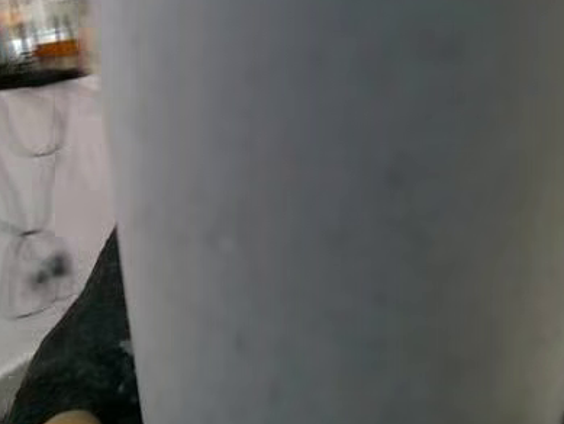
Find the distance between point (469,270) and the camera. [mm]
52 millimeters.
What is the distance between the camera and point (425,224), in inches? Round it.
2 inches.
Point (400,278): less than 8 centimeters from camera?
Yes.
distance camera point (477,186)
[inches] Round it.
2 inches.
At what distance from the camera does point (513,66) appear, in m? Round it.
0.04 meters.
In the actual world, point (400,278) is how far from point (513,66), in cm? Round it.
2 centimeters.
